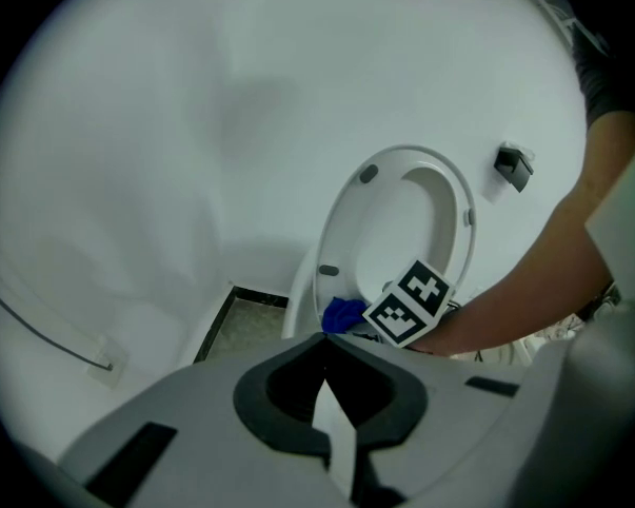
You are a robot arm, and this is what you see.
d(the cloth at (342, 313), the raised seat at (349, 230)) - 160 millimetres.
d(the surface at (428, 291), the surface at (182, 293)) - 625 millimetres.
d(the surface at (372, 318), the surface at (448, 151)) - 633 millimetres.
